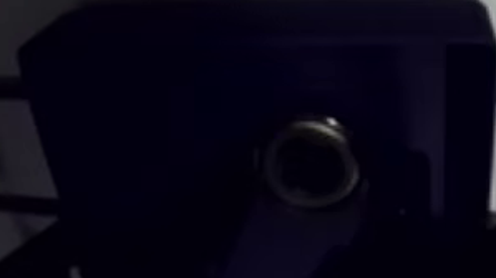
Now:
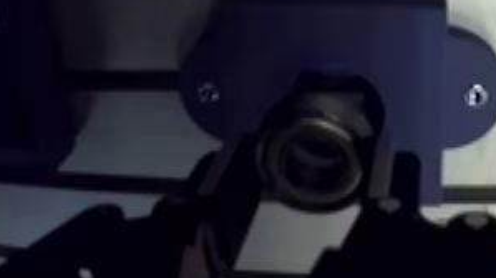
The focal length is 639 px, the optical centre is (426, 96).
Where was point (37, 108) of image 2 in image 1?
out of view
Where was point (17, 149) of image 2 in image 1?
out of view
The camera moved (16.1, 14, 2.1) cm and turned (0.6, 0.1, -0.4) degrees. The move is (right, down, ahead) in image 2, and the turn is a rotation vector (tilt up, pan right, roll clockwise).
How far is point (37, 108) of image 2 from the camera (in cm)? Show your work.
Same point in image 1: out of view, so can't triangulate
Depth ≈ 21.0 cm
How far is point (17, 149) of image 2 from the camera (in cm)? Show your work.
Same point in image 1: out of view, so can't triangulate
Depth ≈ 21.3 cm
